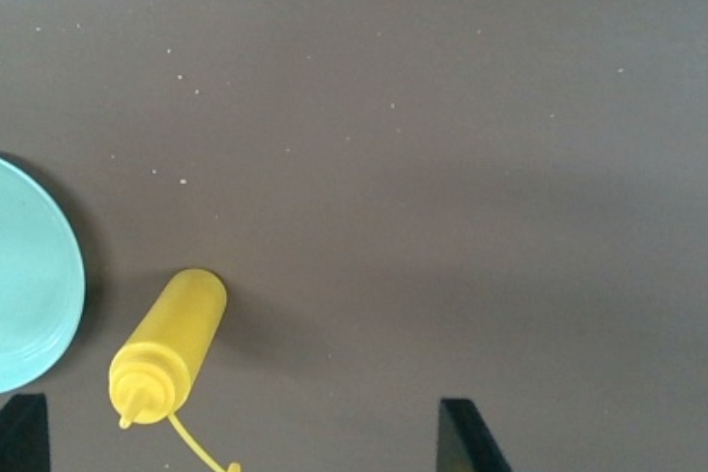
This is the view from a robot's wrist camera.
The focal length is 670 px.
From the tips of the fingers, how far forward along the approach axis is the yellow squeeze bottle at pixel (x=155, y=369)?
7.9 in.
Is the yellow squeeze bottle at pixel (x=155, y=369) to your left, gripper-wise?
Yes.
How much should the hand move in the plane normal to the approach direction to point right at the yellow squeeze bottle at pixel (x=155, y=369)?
2.6 in left and 3.0 in down.
